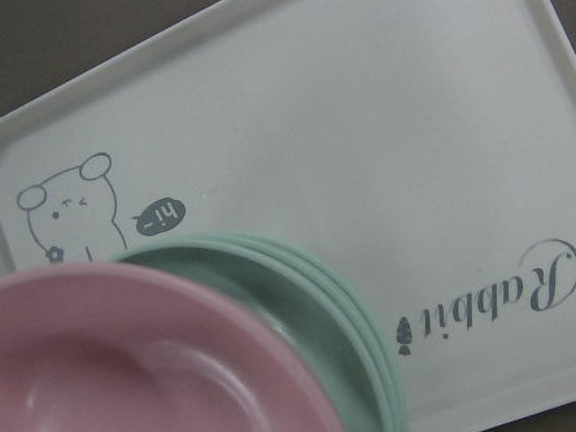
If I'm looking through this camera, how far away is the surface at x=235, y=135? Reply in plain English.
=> It's about 292 mm away.
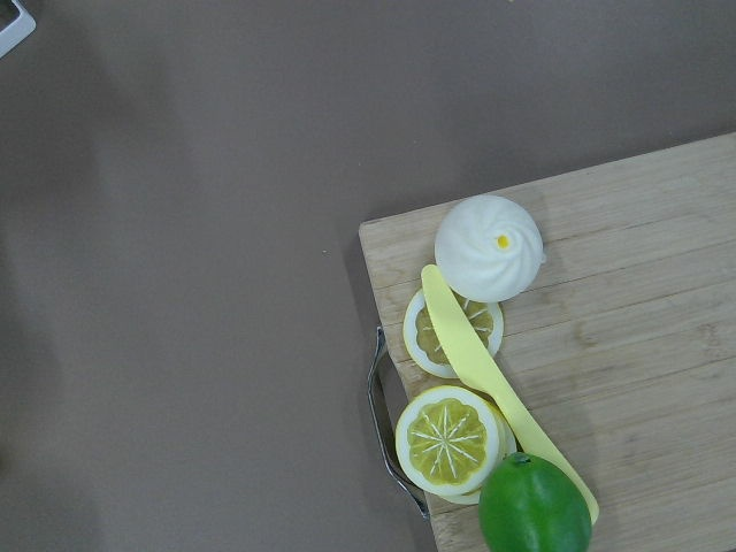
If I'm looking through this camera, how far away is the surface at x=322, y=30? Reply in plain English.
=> It's about 340 mm away.
